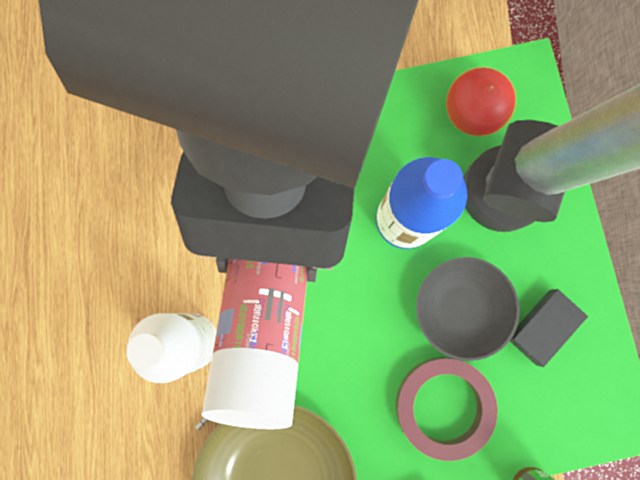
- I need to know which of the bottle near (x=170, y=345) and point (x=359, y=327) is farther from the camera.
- Between the bottle near (x=170, y=345) and point (x=359, y=327), the more distant from the lens is point (x=359, y=327).
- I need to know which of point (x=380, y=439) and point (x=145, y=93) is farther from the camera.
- Between point (x=380, y=439) and point (x=145, y=93), the more distant from the lens is point (x=380, y=439).
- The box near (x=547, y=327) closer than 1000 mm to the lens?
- yes
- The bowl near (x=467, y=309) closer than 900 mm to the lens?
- yes
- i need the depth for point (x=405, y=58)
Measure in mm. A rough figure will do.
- Along the camera's viewing axis, point (x=405, y=58) is 733 mm out.
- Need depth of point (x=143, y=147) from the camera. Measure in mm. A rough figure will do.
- The distance between the lens and point (x=143, y=147) is 719 mm.
